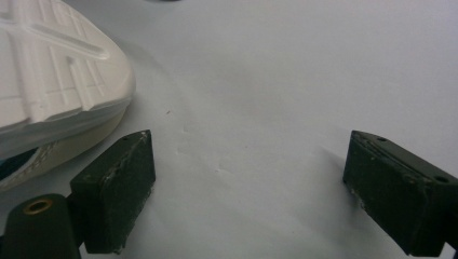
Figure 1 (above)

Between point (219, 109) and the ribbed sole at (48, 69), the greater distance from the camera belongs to point (219, 109).
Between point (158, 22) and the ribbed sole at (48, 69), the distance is 9 centimeters.
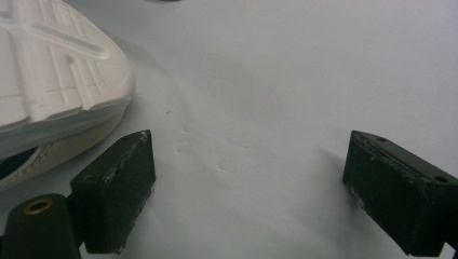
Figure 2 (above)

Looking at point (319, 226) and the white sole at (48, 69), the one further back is point (319, 226).
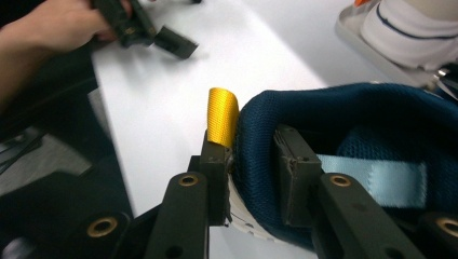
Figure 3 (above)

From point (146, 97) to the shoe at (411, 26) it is 24 centimeters.
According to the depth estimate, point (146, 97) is 24 centimeters from the camera.
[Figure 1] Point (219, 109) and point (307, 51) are 6 centimeters apart.
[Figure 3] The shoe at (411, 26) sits 18 centimeters from the camera.
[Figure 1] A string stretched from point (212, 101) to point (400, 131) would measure 9 centimeters.
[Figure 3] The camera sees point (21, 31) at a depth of 24 centimeters.
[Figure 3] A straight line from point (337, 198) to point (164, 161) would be 17 centimeters long.
